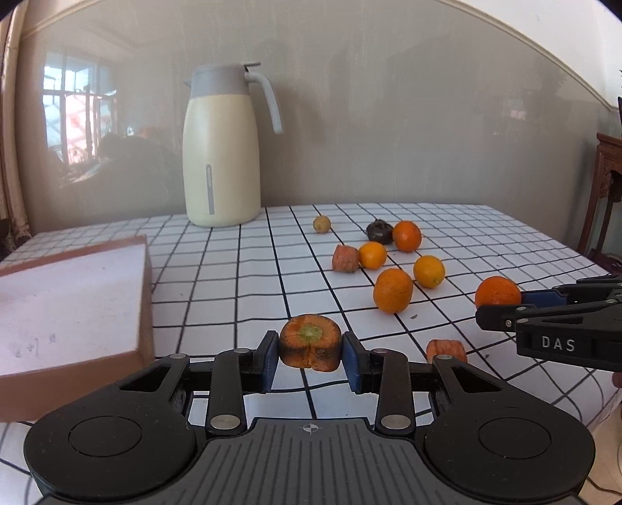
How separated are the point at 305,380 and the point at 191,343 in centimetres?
10.0

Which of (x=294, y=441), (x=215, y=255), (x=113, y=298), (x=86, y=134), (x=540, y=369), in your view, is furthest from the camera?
(x=86, y=134)

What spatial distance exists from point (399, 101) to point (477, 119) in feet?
0.802

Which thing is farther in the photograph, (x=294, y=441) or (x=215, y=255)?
(x=215, y=255)

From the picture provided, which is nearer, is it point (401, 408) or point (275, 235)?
point (401, 408)

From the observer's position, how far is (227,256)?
0.369m

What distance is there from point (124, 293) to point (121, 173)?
0.391 meters

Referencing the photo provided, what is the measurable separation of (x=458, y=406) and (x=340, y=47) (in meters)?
0.655

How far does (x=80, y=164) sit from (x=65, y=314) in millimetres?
457

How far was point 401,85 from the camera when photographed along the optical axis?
0.539 metres

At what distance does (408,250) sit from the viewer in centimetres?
37.9

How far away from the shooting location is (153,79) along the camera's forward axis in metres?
0.441

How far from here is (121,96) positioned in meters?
0.439

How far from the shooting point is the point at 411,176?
639 mm

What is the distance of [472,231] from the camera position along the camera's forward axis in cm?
48.2

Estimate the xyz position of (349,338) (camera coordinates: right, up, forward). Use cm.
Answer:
(1.8, -3.2, 12.9)

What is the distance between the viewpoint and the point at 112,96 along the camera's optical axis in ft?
1.415

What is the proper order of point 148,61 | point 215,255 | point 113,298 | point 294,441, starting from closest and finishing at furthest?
point 294,441
point 113,298
point 215,255
point 148,61

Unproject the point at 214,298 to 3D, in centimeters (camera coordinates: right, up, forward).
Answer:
(-9.7, -3.0, 28.1)

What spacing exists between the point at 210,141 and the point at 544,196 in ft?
3.352

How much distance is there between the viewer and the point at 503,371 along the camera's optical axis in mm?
186

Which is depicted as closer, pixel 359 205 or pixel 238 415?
pixel 238 415

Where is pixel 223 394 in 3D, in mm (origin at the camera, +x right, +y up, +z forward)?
(-24, -35, 72)
